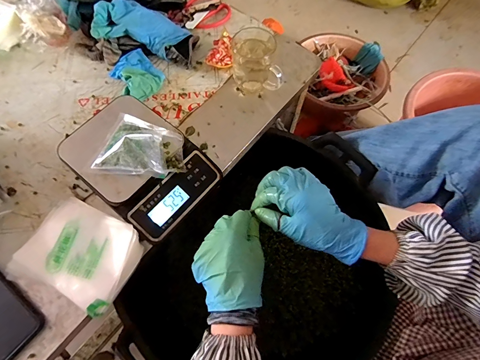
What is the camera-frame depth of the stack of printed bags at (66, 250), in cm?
41.7
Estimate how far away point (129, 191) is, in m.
0.431
